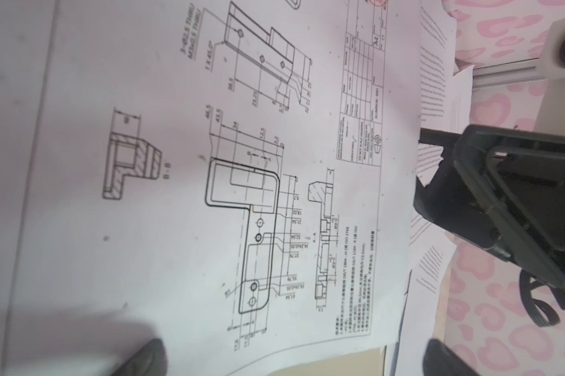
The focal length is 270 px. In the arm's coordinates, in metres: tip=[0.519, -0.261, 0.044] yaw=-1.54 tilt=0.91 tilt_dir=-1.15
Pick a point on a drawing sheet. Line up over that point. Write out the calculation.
Drawing sheet: at (185, 192)
Spot straight below the gripper: (226, 317)
Gap right in the picture ≈ -0.014 m
Gap up in the picture ≈ 0.052 m
Picture right, in the arm's axes = (cos(yaw), sin(yaw)) = (cos(-1.54), sin(-1.54)) = (0.031, -1.000)
Picture up, in the arm's axes = (-sin(yaw), cos(yaw)) = (1.000, 0.031)
Move = gap right * picture right + gap up * picture up = -0.014 * (0.031, -1.000) + 0.052 * (1.000, 0.031) = (0.052, 0.016) m
New position = tip + move = (0.519, -0.261) + (0.052, 0.016) = (0.571, -0.245) m
Distance to move = sqrt(0.052^2 + 0.016^2) = 0.054 m
Lined up before moving (within 0.02 m)? 0.054 >= 0.02, so no
